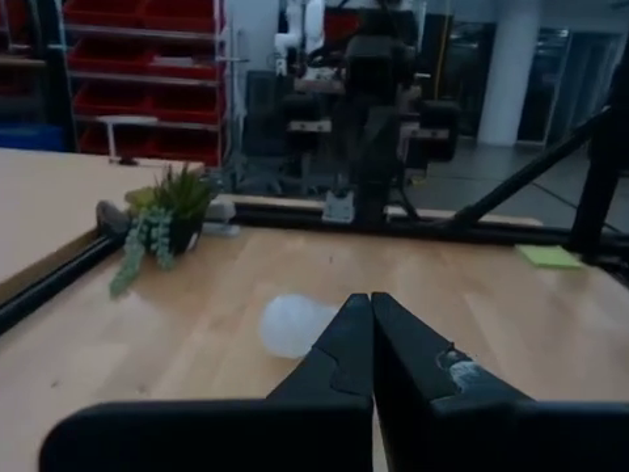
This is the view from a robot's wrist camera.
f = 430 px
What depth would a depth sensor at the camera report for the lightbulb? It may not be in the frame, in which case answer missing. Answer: ~16.7 inches
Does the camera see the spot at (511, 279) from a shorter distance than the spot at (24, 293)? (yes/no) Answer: No
